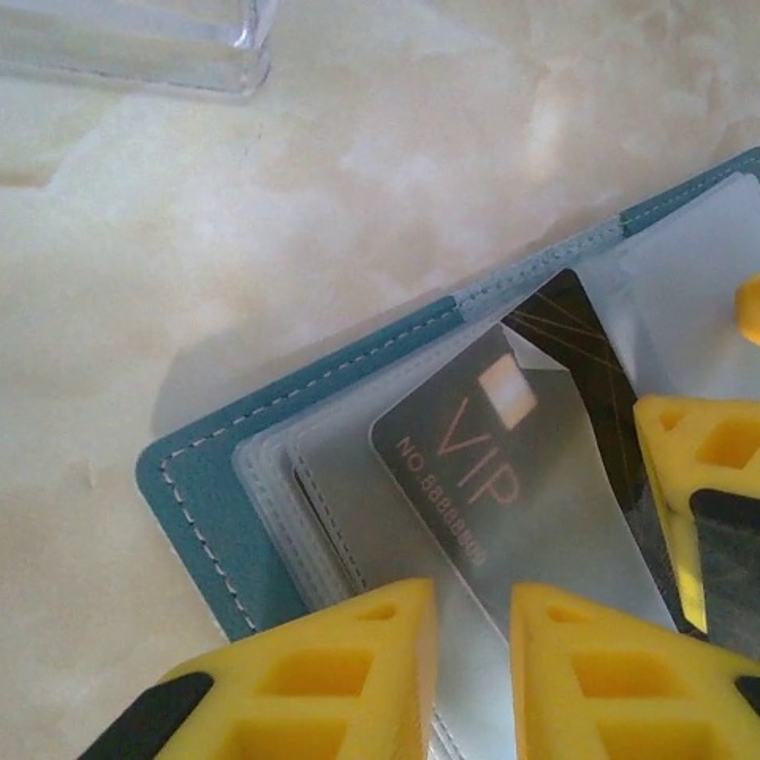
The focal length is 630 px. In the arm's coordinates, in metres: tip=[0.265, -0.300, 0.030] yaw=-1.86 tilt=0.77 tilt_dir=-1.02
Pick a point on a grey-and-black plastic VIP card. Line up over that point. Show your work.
Grey-and-black plastic VIP card: at (493, 475)
Going straight down, the gripper lands at: (437, 598)
Error right in the image: about 0.010 m
Error up in the image: about 0.021 m
Image right, in the arm's axes = (cos(yaw), sin(yaw)) = (cos(-1.86), sin(-1.86)) = (-0.285, -0.958)
Image up, in the arm's axes = (-sin(yaw), cos(yaw)) = (0.958, -0.285)
Move = error right * image right + error up * image up = 0.010 * (-0.285, -0.958) + 0.021 * (0.958, -0.285) = (0.017, -0.016) m
New position = tip + move = (0.265, -0.300) + (0.017, -0.016) = (0.282, -0.316) m
Distance to move = sqrt(0.017^2 + (-0.016)^2) = 0.023 m
Lined up already (within 0.02 m)? 0.023 >= 0.02, so no
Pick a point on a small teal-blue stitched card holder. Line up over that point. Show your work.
Small teal-blue stitched card holder: at (208, 516)
Going straight down, the gripper lands at: (437, 598)
Error right in the image: about -0.035 m
Error up in the image: about 0.016 m
Image right, in the arm's axes = (cos(yaw), sin(yaw)) = (cos(-1.86), sin(-1.86)) = (-0.285, -0.958)
Image up, in the arm's axes = (-sin(yaw), cos(yaw)) = (0.958, -0.285)
Move = error right * image right + error up * image up = -0.035 * (-0.285, -0.958) + 0.016 * (0.958, -0.285) = (0.025, 0.029) m
New position = tip + move = (0.265, -0.300) + (0.025, 0.029) = (0.290, -0.271) m
Distance to move = sqrt(0.025^2 + 0.029^2) = 0.038 m
Lined up already (within 0.02 m)? 0.038 >= 0.02, so no
